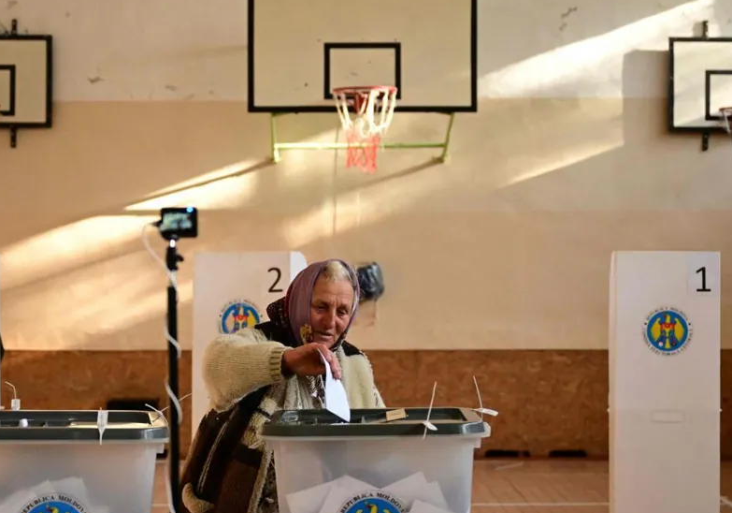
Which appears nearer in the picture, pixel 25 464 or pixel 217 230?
pixel 25 464

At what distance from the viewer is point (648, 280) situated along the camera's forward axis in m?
4.92

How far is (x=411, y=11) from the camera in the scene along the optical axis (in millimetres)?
7612

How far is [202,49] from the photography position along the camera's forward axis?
27.3 ft

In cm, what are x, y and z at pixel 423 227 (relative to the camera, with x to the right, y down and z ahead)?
(42, -22, 839)

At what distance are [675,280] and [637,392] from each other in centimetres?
51

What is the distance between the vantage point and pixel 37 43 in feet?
26.8

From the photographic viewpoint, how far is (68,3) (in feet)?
27.1

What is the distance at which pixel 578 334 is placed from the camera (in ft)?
27.7

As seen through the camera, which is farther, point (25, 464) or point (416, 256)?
point (416, 256)

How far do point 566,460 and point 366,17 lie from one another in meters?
3.52

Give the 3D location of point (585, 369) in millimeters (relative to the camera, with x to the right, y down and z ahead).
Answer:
(1607, 825, 8437)

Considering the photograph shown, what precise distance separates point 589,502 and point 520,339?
171cm

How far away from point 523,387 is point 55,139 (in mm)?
3891

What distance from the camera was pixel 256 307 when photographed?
576cm

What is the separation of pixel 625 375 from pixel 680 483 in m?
0.50

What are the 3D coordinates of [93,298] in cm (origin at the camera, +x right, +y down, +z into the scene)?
(-199, 31, 826)

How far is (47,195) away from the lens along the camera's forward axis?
8258 mm

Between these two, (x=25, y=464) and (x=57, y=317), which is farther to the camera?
(x=57, y=317)

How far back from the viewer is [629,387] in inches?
192

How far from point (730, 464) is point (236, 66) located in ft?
15.0
